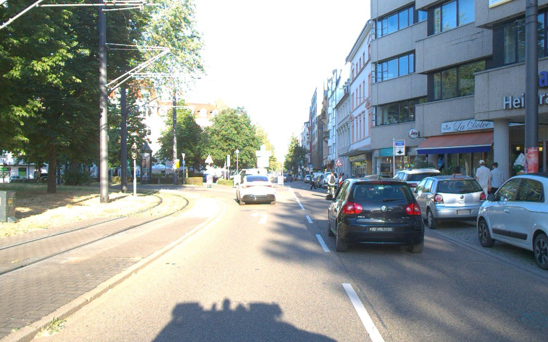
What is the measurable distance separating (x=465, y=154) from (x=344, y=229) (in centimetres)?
2393

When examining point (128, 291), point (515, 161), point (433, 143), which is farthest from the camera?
point (433, 143)

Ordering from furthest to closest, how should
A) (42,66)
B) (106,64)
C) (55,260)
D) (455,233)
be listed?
(106,64) > (42,66) > (455,233) > (55,260)

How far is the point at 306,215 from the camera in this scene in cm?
1900

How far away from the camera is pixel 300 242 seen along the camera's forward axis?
38.5ft

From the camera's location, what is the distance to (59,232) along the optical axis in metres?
13.7

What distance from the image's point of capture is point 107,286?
698 cm

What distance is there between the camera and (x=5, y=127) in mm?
18945

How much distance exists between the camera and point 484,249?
10.9 meters

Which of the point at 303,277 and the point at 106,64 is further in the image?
the point at 106,64

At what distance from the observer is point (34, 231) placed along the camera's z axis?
13.9m

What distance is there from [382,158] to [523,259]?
40.4 meters

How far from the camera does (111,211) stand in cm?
2071

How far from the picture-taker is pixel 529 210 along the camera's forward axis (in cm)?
936

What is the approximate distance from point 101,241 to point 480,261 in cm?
784

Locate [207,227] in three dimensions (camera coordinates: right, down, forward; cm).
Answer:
(-196, 160, 1541)

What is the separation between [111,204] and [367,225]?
16499mm

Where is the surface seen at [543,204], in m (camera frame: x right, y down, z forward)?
(4.72, 0.56, 9.01)

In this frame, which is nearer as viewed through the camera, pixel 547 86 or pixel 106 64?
pixel 547 86

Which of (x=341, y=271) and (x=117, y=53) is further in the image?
(x=117, y=53)

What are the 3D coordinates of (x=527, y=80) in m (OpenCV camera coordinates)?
(8.54, -2.90, 17.38)

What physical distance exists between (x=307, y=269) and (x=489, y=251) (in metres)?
4.46

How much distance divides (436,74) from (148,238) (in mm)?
25627
